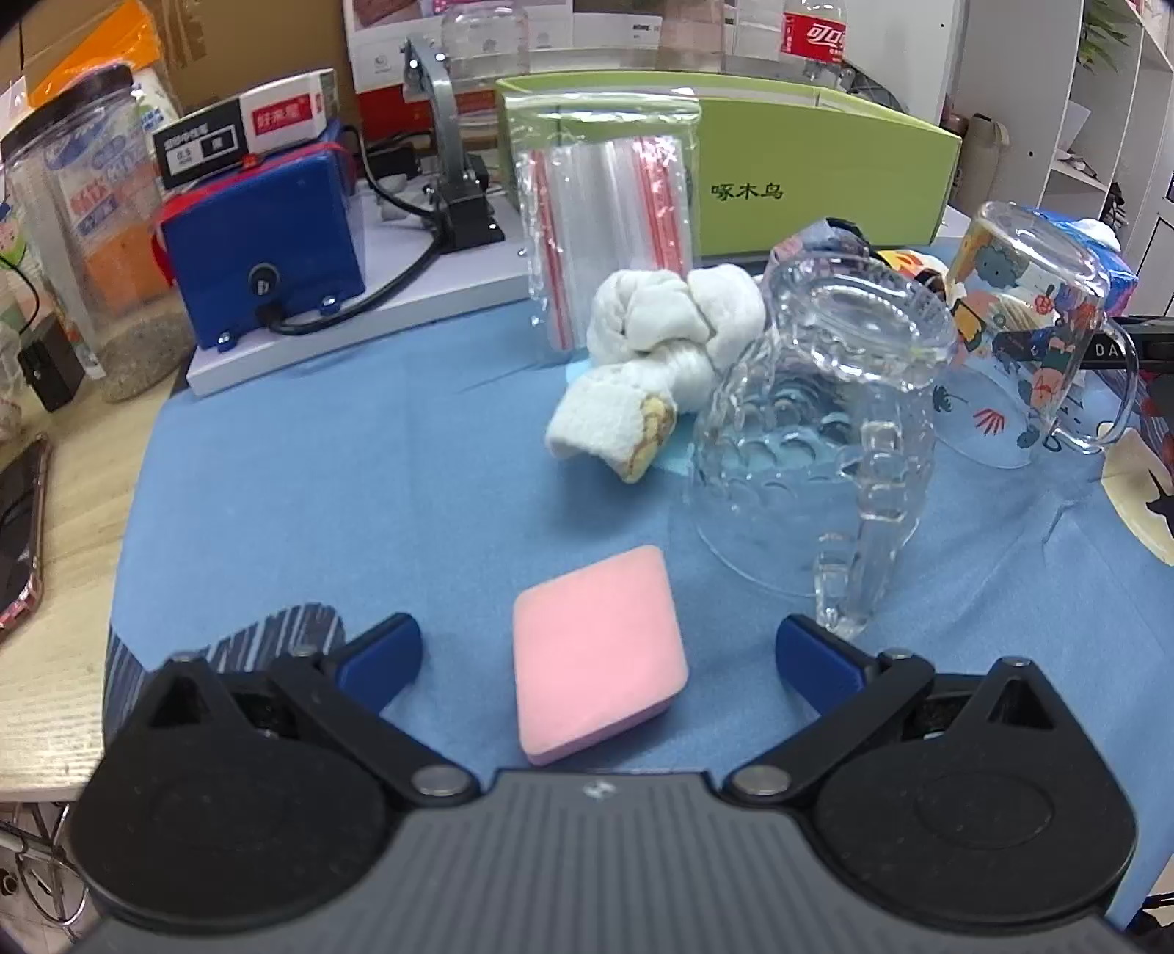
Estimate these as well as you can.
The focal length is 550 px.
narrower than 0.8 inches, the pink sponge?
no

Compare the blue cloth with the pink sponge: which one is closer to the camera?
the pink sponge

